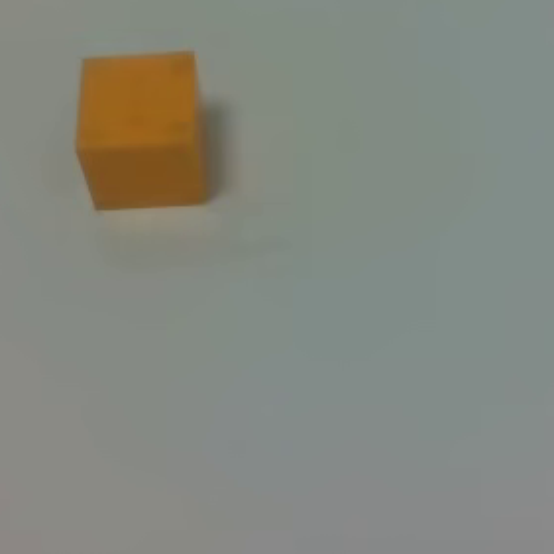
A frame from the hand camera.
The orange cube located at <140, 128> lies at roughly 37.8 centimeters from the camera.
The estimated width of the orange cube located at <140, 128> is 4.2 centimeters.
